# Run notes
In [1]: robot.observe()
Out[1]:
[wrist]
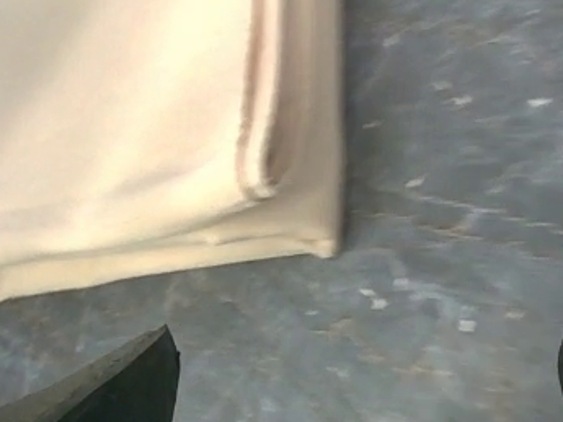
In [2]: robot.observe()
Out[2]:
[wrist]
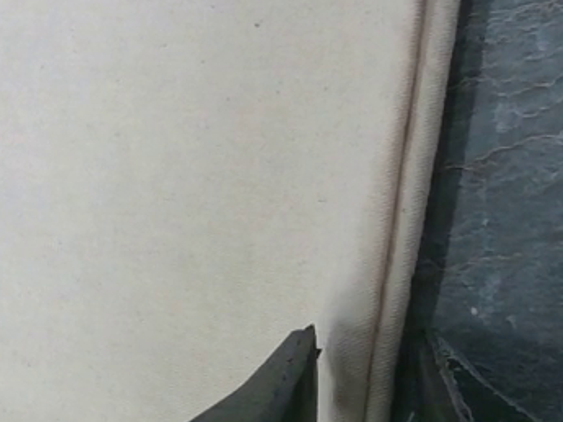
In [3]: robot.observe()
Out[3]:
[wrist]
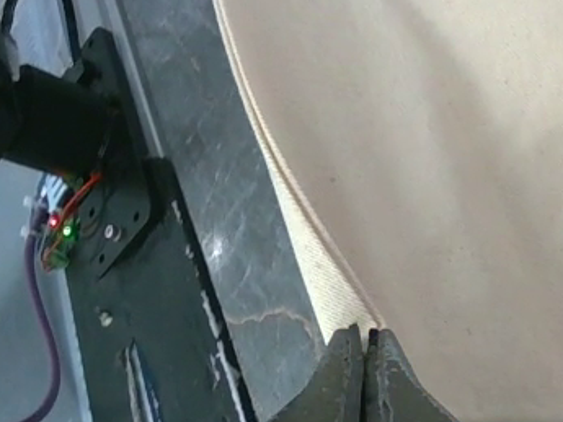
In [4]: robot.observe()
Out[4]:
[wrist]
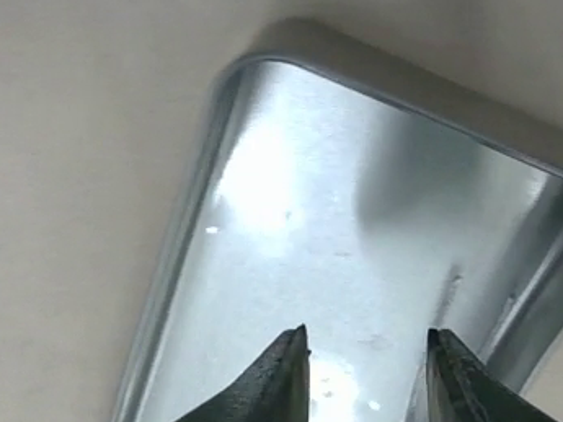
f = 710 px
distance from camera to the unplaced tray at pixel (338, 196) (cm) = 17.3
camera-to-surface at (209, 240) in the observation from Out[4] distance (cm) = 18.6
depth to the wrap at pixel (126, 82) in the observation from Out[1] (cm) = 26.3
